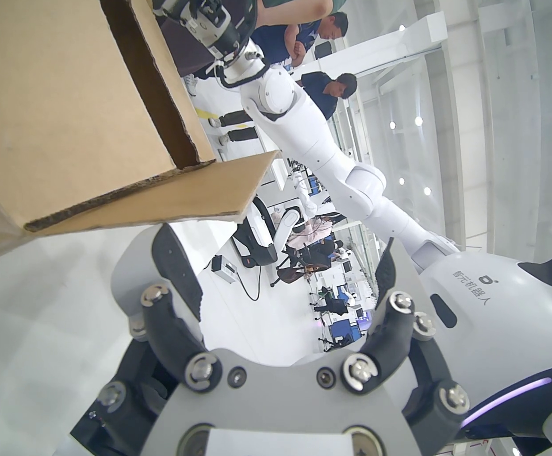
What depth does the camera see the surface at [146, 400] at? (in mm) around 66 millimetres
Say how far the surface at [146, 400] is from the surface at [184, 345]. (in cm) around 2.2 centimetres
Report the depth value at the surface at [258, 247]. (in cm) around 202.6 centimetres
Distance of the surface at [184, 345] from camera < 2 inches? no
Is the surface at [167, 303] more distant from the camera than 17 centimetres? no
